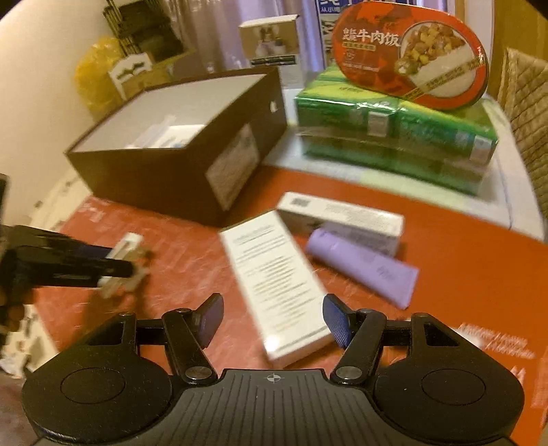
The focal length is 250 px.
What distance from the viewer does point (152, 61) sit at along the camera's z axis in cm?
125.4

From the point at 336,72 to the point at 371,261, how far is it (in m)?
0.314

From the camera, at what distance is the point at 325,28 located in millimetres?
446

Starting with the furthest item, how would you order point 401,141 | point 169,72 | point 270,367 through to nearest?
point 169,72 > point 401,141 > point 270,367

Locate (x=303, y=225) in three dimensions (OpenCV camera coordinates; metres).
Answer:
(0.031, -0.012, 0.264)

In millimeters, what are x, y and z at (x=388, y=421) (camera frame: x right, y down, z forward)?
(24, 38, 39)

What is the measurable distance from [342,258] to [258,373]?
18.4cm

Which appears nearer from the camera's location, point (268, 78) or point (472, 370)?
point (472, 370)

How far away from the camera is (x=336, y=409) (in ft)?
0.146

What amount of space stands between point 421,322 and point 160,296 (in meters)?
0.259

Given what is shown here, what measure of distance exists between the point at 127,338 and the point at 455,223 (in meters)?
0.324

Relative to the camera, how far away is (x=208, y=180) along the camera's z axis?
266 millimetres

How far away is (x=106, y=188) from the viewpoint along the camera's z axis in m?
0.369

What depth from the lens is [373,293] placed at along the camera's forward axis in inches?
8.77

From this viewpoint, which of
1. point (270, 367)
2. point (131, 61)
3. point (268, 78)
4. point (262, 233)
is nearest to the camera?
point (270, 367)

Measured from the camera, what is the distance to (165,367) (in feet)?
0.636

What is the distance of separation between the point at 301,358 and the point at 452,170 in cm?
27.7

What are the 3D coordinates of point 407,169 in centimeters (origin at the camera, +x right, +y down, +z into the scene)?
(17.4, -8.8, 29.5)

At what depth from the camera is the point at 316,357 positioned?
0.196m

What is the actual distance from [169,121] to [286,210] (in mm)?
444

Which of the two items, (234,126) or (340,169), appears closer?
(234,126)

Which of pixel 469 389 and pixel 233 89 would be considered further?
pixel 233 89

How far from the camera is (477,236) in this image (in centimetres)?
23.2
